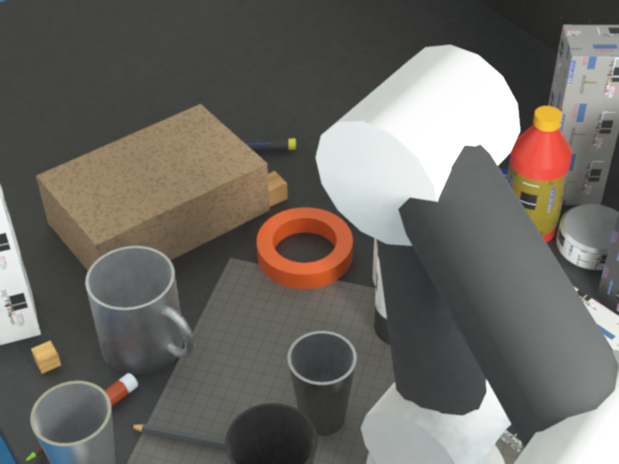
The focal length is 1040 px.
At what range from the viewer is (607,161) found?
1.249 m

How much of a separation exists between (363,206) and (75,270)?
1.937 feet

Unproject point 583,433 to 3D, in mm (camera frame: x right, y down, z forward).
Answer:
(157, 115, 594)

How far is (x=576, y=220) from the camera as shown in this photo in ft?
4.033

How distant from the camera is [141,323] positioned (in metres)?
1.058

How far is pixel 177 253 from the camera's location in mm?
1238

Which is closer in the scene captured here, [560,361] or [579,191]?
[560,361]

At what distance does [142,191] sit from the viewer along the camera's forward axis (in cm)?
121.0

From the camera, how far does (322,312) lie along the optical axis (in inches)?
46.21

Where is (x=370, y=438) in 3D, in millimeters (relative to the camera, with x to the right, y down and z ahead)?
(53, 182, 913)

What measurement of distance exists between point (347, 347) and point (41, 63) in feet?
2.530

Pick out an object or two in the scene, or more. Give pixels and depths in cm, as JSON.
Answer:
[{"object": "box", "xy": [587, 106], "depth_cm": 119.3}, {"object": "can", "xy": [586, 235], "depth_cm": 121.0}]

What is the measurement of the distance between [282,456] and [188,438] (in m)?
0.106

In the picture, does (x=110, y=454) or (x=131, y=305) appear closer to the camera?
(x=110, y=454)

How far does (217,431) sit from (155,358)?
0.351 feet

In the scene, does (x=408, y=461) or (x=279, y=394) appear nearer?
(x=408, y=461)

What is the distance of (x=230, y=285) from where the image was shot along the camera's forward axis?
1205 millimetres

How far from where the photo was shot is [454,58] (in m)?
0.733
